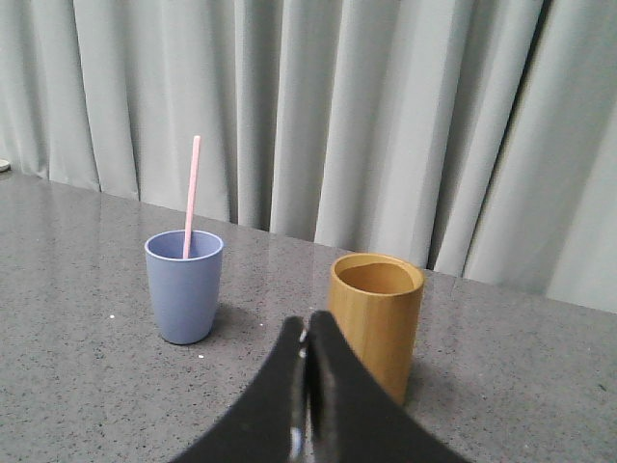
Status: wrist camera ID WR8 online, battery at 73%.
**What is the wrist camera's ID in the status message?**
WR8

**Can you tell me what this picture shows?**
Two cups stand on a speckled grey surface in front of a pale grey curtain, one of them holding a thin pink stick, with a dark gripper in the foreground.

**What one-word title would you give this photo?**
Cups

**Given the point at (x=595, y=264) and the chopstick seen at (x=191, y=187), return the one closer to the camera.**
The chopstick seen at (x=191, y=187).

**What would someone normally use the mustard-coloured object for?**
Holding drinks

